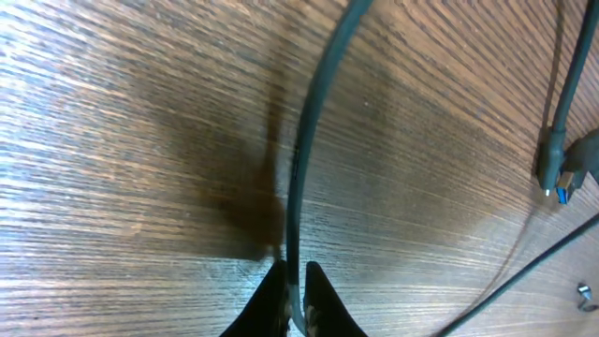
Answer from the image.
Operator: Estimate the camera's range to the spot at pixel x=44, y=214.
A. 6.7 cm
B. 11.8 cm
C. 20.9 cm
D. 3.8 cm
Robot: A
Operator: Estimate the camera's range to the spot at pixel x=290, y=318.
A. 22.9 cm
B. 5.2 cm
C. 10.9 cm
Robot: C
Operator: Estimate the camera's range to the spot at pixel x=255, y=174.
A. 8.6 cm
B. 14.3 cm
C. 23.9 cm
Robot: A
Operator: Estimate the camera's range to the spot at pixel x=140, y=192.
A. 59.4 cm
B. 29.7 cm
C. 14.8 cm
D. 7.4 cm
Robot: D
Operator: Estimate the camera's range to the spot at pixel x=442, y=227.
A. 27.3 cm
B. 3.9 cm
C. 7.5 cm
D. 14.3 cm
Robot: D
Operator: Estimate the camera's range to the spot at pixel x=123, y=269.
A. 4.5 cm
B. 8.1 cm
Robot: B
